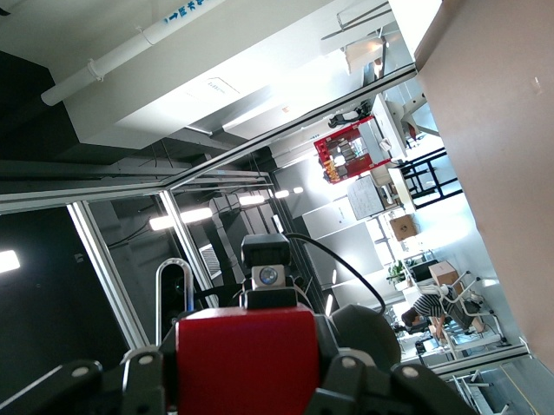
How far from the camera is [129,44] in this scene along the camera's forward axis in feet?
9.182

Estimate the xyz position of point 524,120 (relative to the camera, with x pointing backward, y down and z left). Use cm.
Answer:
(-68.7, -18.1, -51.4)

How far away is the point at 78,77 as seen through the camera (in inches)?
117.09

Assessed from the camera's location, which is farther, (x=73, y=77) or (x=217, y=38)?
(x=73, y=77)

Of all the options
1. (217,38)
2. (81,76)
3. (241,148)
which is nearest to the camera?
(241,148)

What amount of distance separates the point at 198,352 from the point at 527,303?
4.394ft

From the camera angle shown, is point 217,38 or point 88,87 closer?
point 217,38

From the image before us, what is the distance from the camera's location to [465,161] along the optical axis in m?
1.148

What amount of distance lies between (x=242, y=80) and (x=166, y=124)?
988 millimetres

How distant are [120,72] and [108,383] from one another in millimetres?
3467

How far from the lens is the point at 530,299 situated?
1.060 metres

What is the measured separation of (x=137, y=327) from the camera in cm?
104.2

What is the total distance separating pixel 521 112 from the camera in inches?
27.17

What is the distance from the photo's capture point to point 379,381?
109 millimetres

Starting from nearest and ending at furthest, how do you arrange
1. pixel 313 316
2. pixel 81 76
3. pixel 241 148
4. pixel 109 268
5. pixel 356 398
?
1. pixel 356 398
2. pixel 313 316
3. pixel 109 268
4. pixel 241 148
5. pixel 81 76

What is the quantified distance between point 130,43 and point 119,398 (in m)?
3.265

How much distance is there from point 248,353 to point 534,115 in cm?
77.3

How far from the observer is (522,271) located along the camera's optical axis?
103.7cm

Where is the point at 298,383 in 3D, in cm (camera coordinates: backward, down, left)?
(-11.9, 6.3, -0.8)

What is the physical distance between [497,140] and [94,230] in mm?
1184

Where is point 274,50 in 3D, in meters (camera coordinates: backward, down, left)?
(-2.901, -1.357, 0.018)

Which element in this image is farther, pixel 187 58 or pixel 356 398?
pixel 187 58

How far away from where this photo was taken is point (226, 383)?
119mm
